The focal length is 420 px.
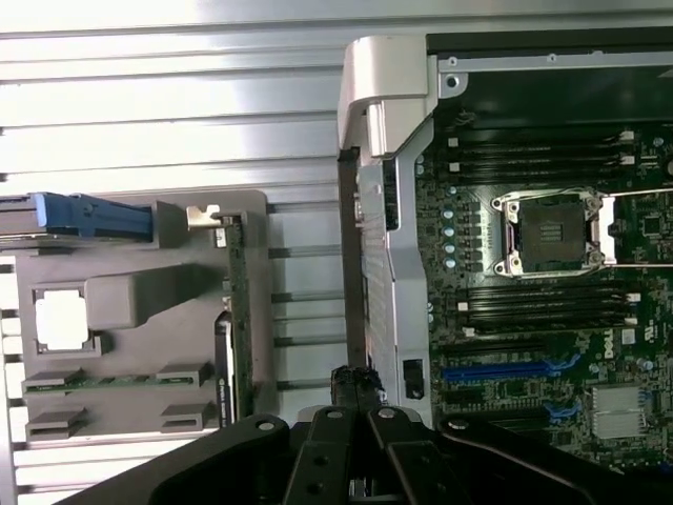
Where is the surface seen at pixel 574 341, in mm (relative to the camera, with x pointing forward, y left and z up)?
(360, -209, -74)

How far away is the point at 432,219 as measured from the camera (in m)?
0.352

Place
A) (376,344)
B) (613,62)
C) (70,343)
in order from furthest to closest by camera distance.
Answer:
1. (70,343)
2. (376,344)
3. (613,62)

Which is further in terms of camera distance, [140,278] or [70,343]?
[70,343]

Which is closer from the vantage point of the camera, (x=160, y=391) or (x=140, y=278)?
(x=140, y=278)

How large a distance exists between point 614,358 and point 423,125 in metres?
0.294

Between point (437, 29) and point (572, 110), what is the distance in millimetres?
140

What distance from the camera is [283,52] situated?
1.188ft

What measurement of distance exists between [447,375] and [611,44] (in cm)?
26.0

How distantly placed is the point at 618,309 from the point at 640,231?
7.1 centimetres

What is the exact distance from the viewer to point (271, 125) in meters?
0.364

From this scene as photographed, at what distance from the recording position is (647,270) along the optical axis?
359mm

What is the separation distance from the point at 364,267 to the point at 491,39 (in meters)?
0.185

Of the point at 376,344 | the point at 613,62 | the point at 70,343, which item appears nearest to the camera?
the point at 613,62

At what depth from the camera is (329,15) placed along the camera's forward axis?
362 millimetres

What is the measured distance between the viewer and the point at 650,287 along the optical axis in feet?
1.180

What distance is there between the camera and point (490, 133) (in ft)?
1.141

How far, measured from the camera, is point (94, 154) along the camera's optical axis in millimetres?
362

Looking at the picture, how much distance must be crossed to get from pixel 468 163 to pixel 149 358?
32.2 centimetres

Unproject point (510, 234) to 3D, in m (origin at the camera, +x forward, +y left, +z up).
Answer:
(0.351, -0.149, 0.020)

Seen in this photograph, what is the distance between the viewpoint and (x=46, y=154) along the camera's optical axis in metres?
0.361

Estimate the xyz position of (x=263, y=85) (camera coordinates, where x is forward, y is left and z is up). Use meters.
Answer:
(0.363, 0.063, 0.151)

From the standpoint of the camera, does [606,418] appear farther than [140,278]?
Yes
